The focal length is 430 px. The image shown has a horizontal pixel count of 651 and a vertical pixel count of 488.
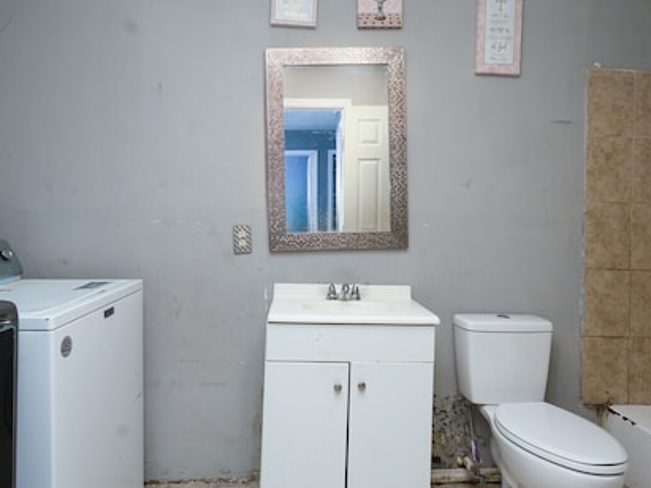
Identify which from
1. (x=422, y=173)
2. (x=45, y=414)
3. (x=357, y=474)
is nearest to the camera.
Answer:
(x=45, y=414)

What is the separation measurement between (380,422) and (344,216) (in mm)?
770

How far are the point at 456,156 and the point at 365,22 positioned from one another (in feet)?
2.19

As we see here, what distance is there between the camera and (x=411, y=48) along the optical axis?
5.82ft

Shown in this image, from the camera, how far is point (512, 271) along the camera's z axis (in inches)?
73.7

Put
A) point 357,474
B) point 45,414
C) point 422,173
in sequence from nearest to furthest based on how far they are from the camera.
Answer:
point 45,414
point 357,474
point 422,173

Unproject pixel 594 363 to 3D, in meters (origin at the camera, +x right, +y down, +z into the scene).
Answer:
(1.12, 0.49, 1.91)

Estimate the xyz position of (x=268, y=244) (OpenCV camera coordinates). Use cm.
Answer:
(-24, 0, 178)

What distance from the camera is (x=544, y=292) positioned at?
188 centimetres

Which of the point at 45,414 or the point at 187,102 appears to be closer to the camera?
the point at 45,414

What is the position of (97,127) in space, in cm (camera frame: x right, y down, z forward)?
(-93, -48, 170)

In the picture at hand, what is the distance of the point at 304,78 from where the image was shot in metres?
1.73

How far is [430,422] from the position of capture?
150 centimetres

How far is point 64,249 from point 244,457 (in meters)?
1.12

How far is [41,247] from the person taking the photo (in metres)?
1.71

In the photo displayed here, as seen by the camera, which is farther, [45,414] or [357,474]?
[357,474]

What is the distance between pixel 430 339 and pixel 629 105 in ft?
4.39

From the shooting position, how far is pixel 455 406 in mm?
1878

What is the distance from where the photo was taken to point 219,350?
5.91 ft

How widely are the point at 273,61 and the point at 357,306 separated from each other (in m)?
1.03

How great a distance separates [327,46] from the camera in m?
1.74

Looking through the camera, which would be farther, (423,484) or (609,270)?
(609,270)

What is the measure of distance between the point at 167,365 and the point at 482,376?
1.25m
